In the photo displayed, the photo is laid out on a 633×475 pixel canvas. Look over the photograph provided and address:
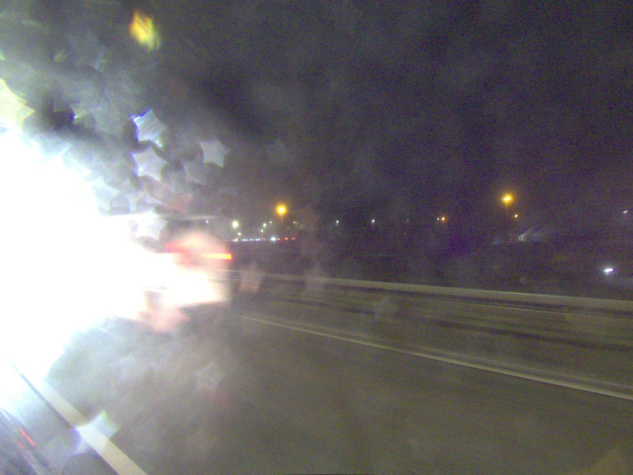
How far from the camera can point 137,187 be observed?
19.0 feet

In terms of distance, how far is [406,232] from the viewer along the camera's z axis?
40.4 ft

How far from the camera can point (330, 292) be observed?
6942mm

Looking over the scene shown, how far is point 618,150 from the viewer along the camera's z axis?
10.3 metres

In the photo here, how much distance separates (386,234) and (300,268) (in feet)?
11.2

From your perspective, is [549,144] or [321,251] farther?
[321,251]

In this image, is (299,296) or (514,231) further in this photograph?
(514,231)

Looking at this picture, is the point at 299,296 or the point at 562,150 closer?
the point at 299,296

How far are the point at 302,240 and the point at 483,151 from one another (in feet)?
27.5

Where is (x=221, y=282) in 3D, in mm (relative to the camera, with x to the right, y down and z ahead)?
(-1458, 672, 6117)

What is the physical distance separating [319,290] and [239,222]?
1.92 metres

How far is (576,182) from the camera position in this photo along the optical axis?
11728 millimetres

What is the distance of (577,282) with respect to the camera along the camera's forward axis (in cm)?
804

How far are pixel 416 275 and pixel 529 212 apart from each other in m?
3.93

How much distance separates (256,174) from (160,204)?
3465 millimetres

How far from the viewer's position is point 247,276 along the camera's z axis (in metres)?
6.45

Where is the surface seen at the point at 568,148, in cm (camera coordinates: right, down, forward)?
(760, -261, 1164)

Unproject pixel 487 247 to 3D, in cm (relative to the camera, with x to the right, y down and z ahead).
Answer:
(535, 33, 1218)

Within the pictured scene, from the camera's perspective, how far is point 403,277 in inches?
425

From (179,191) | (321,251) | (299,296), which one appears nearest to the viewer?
(179,191)

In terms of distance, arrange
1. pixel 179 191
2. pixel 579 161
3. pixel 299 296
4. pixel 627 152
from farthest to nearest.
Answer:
pixel 579 161 → pixel 627 152 → pixel 299 296 → pixel 179 191

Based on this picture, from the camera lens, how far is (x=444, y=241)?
1110cm

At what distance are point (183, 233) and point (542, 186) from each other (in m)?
11.0
